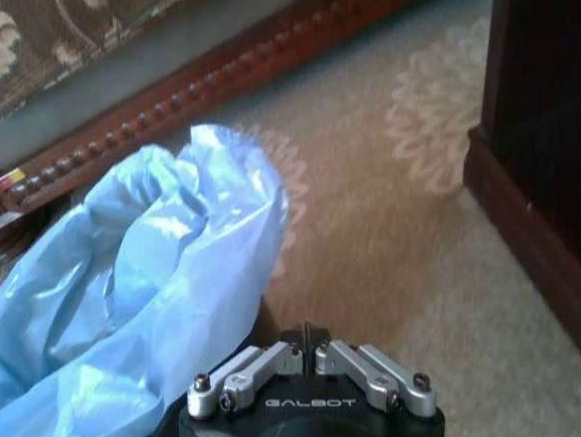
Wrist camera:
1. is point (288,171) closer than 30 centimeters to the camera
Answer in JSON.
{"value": false}
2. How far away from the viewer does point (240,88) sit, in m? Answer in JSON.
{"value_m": 0.696}
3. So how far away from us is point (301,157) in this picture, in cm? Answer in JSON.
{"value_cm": 65.9}
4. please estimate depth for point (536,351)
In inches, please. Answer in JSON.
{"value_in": 14.1}
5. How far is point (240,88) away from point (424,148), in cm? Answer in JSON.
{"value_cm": 37.7}
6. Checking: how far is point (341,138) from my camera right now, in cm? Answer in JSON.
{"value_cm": 64.6}
